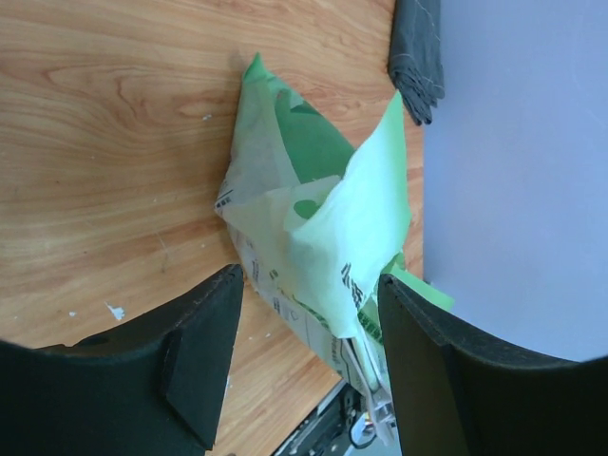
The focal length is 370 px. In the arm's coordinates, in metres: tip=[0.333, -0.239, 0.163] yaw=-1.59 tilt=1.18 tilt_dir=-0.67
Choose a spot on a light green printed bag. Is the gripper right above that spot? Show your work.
Light green printed bag: pixel (323, 219)
Going straight down, the gripper lands at: (110, 249)
Error right in the image ≈ 0.016 m
Error up in the image ≈ 0.022 m
Image right, in the arm's axes = (cos(yaw), sin(yaw)) = (cos(-1.59), sin(-1.59)) = (-0.019, -1.000)
Image up, in the arm's axes = (-sin(yaw), cos(yaw)) = (1.000, -0.019)
Move = error right * image right + error up * image up = 0.016 * (-0.019, -1.000) + 0.022 * (1.000, -0.019) = (0.022, -0.016) m
New position = tip + move = (0.333, -0.239) + (0.022, -0.016) = (0.355, -0.255) m
Length of the move = sqrt(0.022^2 + (-0.016)^2) = 0.027 m
Lined up (within 0.02 m)? 0.027 >= 0.02, so no
